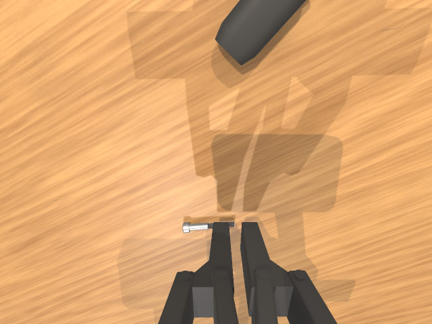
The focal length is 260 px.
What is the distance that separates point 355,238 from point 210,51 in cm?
14.8

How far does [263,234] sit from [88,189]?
0.356ft

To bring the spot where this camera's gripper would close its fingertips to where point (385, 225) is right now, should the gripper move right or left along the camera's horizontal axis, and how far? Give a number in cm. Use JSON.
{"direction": "right", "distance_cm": 9.7}

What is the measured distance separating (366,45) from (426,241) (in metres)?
0.143

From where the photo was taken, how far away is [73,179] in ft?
0.464

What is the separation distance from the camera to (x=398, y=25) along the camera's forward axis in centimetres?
10.8

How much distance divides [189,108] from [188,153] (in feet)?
0.078

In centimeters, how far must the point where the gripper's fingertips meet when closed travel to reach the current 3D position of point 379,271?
12.4

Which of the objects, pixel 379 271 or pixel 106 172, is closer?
pixel 106 172

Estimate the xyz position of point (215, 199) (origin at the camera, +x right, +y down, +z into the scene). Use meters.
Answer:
(-0.001, 0.022, 0.151)

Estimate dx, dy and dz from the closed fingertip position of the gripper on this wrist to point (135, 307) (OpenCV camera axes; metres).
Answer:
(-0.073, 0.073, 0.059)

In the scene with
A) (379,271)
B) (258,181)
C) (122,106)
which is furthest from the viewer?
(379,271)

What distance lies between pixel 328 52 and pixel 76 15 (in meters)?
0.105

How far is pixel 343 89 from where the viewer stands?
12.0cm

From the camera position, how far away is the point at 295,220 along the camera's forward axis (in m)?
0.161

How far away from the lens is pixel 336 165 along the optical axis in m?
0.142

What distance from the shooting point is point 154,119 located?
125 millimetres

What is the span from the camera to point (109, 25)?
105mm

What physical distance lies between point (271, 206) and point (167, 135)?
0.245 feet

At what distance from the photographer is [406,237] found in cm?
17.1

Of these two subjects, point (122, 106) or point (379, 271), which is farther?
point (379, 271)

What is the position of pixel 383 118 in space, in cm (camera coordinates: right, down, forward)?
(8.3, -2.2, 12.8)

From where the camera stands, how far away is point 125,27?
0.105 meters

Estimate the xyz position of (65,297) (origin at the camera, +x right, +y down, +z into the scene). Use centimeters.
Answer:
(-11.2, 10.1, 19.4)

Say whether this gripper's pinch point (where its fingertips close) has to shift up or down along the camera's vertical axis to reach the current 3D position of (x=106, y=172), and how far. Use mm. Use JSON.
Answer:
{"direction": "up", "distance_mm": 35}

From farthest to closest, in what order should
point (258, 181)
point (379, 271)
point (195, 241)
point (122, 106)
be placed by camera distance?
point (379, 271), point (195, 241), point (258, 181), point (122, 106)
